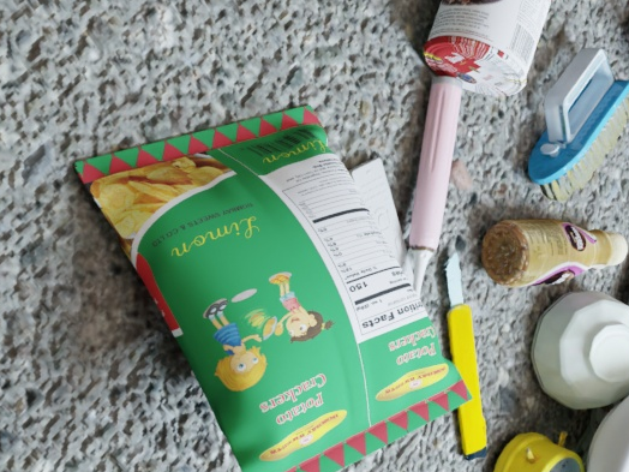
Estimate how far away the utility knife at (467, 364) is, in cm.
97.3
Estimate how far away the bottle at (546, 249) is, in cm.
101.6
